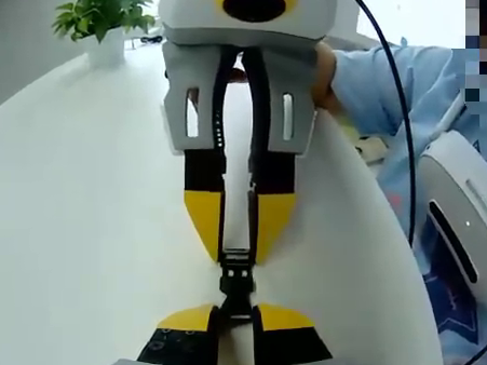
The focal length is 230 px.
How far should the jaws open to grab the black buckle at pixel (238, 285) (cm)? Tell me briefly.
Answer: The estimated width of the black buckle at pixel (238, 285) is 2.3 centimeters.
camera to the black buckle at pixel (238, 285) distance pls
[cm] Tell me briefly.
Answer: The camera is separated from the black buckle at pixel (238, 285) by 13.8 centimeters.
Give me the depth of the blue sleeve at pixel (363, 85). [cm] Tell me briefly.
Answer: In this image, the depth of the blue sleeve at pixel (363, 85) is roughly 25.0 centimeters.
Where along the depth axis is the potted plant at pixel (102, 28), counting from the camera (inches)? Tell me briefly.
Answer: The z-distance from the camera to the potted plant at pixel (102, 28) is 18.1 inches.
